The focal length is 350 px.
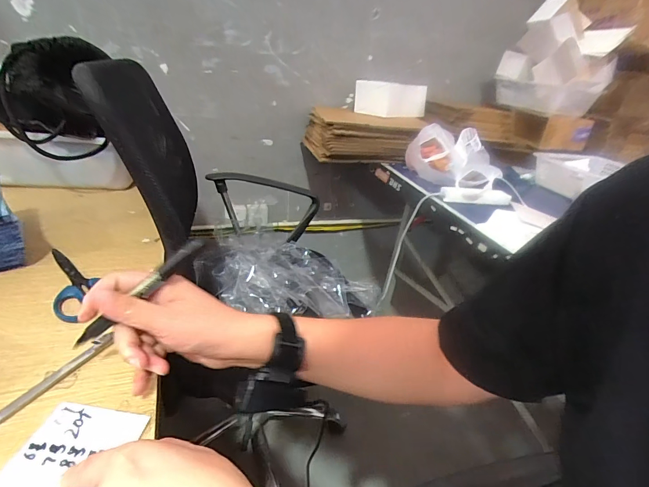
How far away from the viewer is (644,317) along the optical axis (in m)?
0.20

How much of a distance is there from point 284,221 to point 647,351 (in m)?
1.43

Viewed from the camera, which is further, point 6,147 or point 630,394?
point 6,147

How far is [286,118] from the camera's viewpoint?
4.556ft

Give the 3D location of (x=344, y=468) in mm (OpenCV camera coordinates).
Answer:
(58, 648, 1009)

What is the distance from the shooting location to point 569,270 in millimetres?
256

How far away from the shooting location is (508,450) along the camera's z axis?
103.3 cm

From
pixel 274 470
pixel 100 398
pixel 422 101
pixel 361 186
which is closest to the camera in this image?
pixel 100 398

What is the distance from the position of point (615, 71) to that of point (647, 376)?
1601 millimetres

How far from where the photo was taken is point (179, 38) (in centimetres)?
118.6

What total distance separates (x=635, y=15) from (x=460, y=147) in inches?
30.37

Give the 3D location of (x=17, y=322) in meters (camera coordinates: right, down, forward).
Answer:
(-0.357, 0.091, 0.406)

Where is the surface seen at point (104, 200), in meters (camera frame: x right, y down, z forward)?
(-0.455, -0.088, 0.725)

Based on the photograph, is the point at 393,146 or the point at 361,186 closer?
the point at 393,146

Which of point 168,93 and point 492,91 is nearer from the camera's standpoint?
point 168,93

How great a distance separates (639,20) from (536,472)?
1470 mm

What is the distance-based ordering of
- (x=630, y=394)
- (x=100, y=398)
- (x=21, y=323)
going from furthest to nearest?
1. (x=21, y=323)
2. (x=100, y=398)
3. (x=630, y=394)

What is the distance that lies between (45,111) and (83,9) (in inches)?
25.83

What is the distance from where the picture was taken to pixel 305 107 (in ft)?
4.59

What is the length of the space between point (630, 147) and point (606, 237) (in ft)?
5.21

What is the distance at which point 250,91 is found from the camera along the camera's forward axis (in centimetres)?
130.9

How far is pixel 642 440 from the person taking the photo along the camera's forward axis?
21.2 cm

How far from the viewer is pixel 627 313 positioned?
0.21 meters
